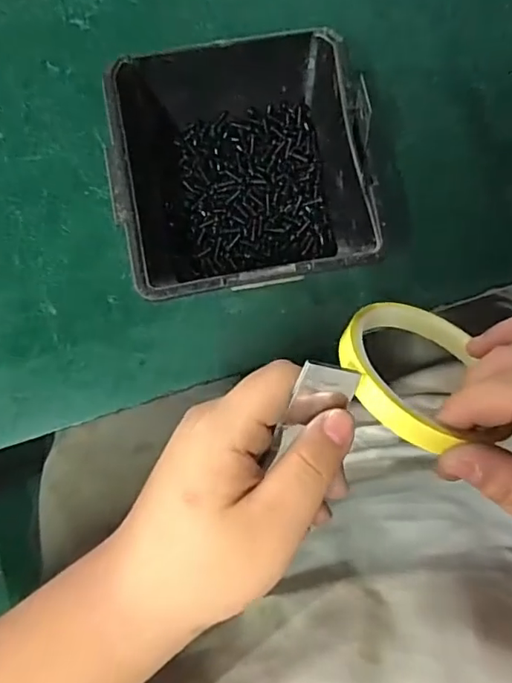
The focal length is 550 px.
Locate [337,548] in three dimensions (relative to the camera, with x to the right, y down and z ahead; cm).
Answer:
(4.5, 11.3, 30.6)

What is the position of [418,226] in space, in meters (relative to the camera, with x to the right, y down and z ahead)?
(0.098, -0.069, 0.322)

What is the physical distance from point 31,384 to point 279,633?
17.9 cm

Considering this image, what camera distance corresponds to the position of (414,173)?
0.318 metres

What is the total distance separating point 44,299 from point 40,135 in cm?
9.7

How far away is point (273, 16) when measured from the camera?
0.322 meters

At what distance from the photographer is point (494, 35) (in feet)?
1.058

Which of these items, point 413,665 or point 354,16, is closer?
point 413,665

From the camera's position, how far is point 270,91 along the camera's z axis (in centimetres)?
30.0

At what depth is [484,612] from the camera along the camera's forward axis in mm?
257

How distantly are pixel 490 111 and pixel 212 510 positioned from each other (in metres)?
0.281

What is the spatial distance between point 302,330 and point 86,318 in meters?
0.121

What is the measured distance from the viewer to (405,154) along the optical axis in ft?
1.038

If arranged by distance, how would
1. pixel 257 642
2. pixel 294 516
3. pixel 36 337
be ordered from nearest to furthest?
pixel 294 516, pixel 257 642, pixel 36 337

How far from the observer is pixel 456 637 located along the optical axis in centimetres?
24.8

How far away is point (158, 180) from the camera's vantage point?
29.5 centimetres

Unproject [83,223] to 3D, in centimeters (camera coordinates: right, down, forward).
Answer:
(-9.8, -6.8, 31.2)

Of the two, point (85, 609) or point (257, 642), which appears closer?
point (85, 609)

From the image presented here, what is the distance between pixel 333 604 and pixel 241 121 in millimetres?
257

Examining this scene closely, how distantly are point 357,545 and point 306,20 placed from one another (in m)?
0.310

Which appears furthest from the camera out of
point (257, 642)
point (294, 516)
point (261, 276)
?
point (257, 642)

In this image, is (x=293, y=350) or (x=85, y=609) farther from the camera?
(x=293, y=350)

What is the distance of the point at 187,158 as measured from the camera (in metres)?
0.299
